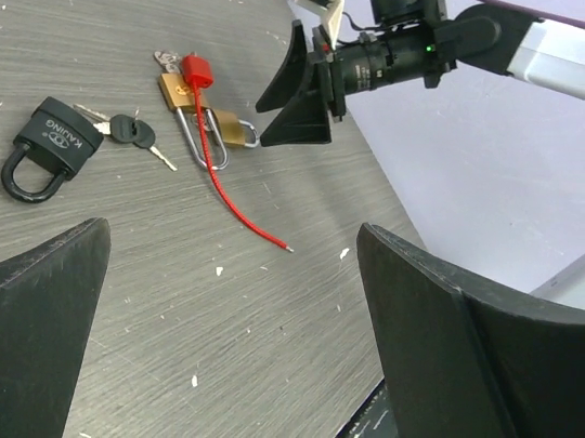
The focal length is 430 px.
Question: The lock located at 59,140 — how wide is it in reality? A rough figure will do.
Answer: Something like 5 cm.

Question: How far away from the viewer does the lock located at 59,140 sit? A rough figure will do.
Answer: It's about 33 cm away.

